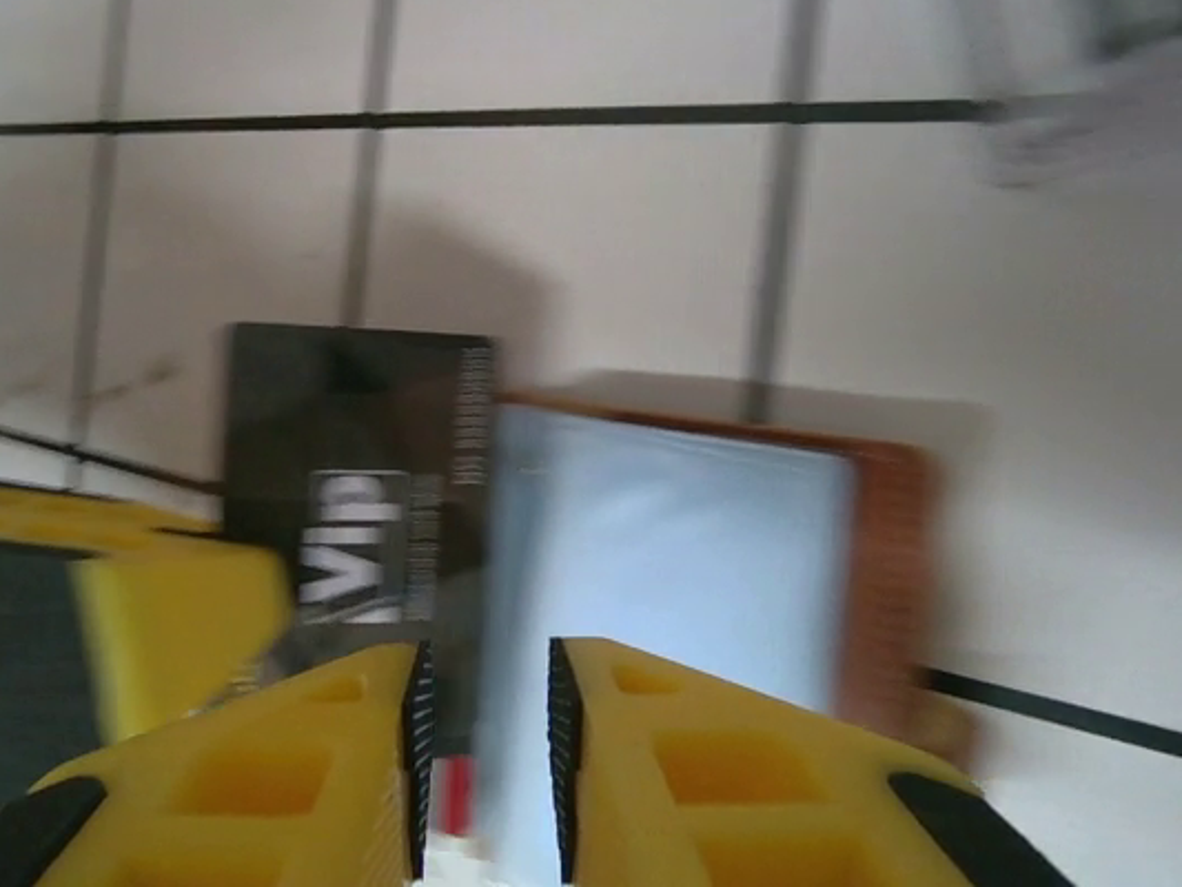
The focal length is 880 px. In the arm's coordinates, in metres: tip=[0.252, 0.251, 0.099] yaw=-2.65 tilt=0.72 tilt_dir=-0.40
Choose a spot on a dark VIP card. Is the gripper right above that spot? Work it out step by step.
Dark VIP card: at (344, 466)
Spot straight below the gripper: (694, 575)
Offset right in the image ≈ -0.057 m
Offset up in the image ≈ 0.020 m
Image right, in the arm's axes = (cos(yaw), sin(yaw)) = (cos(-2.65), sin(-2.65)) = (-0.882, -0.472)
Image up, in the arm's axes = (-sin(yaw), cos(yaw)) = (0.472, -0.882)
Move = offset right × image right + offset up × image up = -0.057 × (-0.882, -0.472) + 0.020 × (0.472, -0.882) = (0.060, 0.009) m
Goal = tip + move = (0.252, 0.251) + (0.060, 0.009) = (0.312, 0.260) m
Length of the move = √(0.060² + 0.009²) = 0.061 m
Lined up (within 0.02 m)? 0.061 ≥ 0.02, so no
